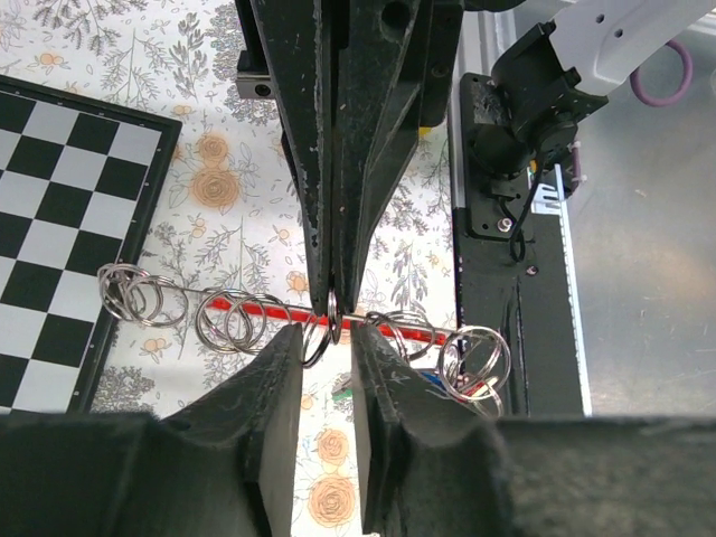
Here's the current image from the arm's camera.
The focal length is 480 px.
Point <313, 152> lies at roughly 128 mm from the camera.
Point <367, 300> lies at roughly 443 mm from the camera.
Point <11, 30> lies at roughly 442 mm from the camera.
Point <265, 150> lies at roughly 467 mm from the camera.
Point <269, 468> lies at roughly 66 mm from the camera.
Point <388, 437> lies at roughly 65 mm from the camera.
